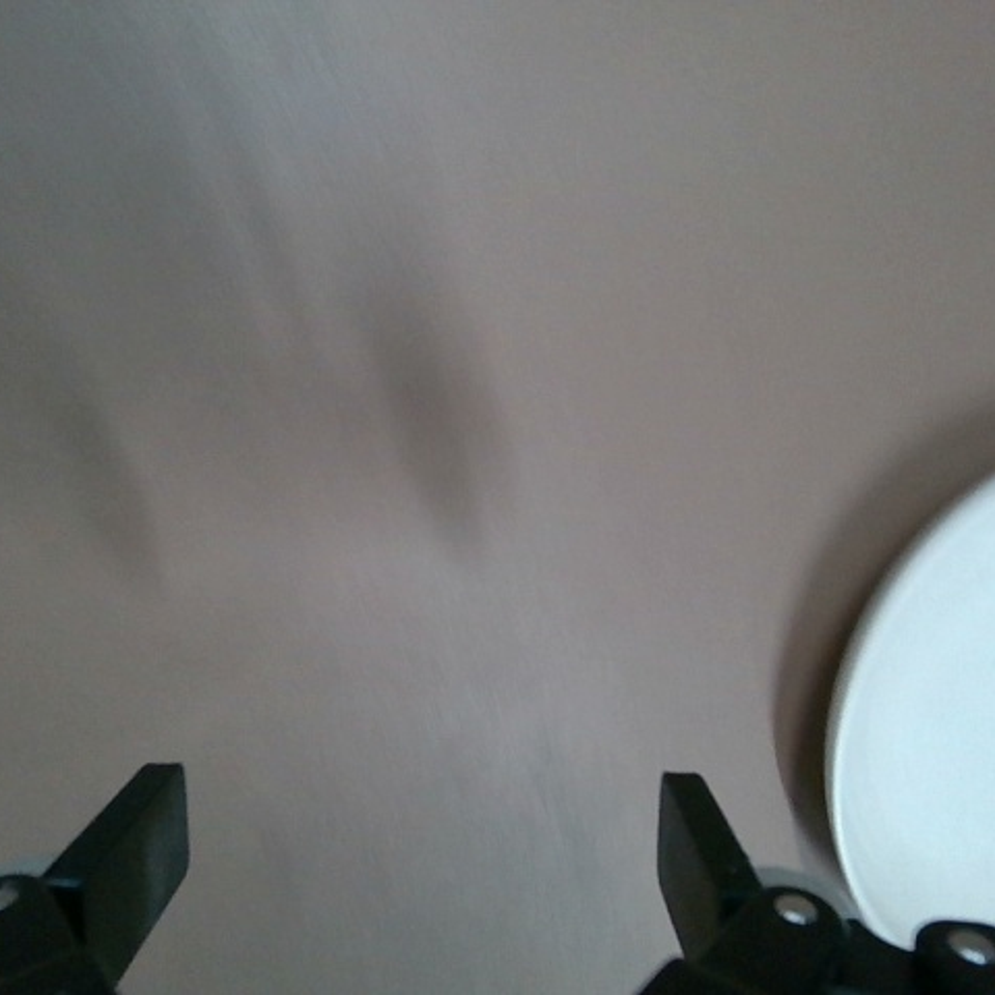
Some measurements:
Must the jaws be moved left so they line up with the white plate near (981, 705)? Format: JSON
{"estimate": false}
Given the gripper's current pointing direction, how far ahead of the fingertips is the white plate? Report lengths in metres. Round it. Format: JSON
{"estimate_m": 0.11}
